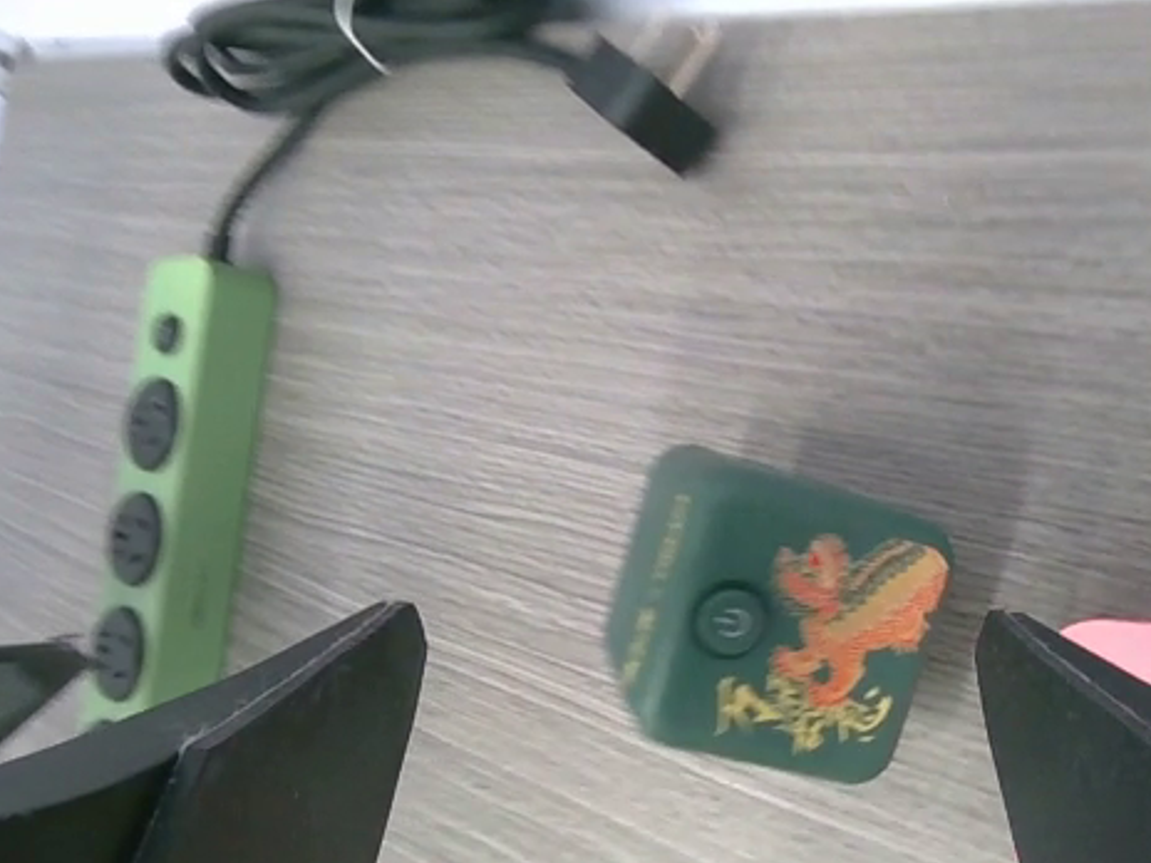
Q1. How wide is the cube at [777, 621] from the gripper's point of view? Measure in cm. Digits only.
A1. 6.4

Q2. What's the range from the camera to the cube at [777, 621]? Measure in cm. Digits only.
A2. 18.2

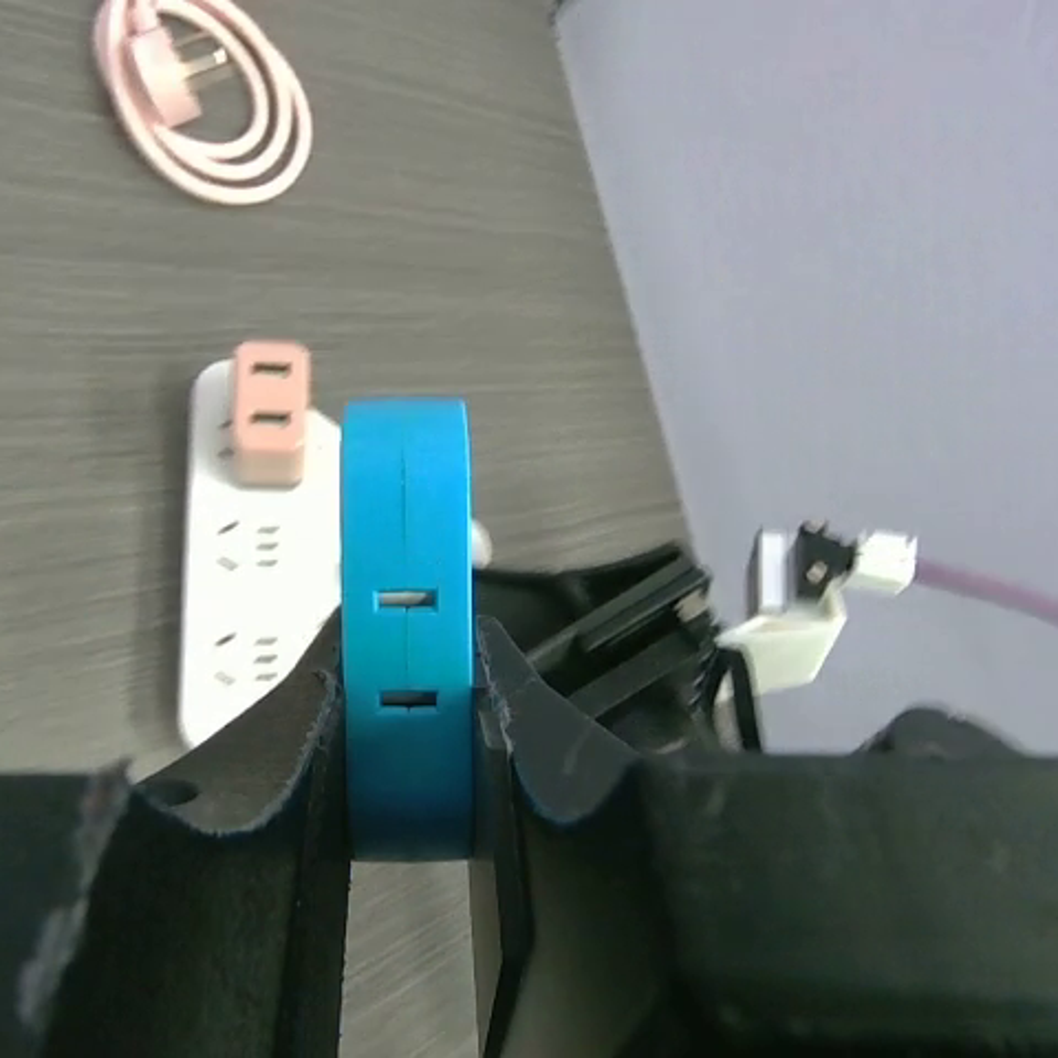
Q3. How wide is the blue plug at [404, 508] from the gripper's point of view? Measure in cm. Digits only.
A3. 1.7

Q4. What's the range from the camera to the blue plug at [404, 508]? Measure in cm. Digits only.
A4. 11.3

